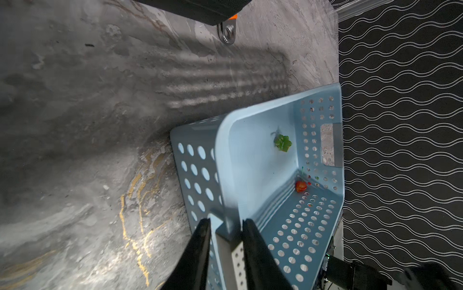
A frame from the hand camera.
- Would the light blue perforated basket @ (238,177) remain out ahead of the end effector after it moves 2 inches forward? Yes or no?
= yes
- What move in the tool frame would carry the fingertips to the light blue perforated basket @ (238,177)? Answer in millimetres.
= right 13, down 52 and forward 110
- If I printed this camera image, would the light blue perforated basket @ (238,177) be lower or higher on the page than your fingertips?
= higher
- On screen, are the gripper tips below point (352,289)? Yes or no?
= no
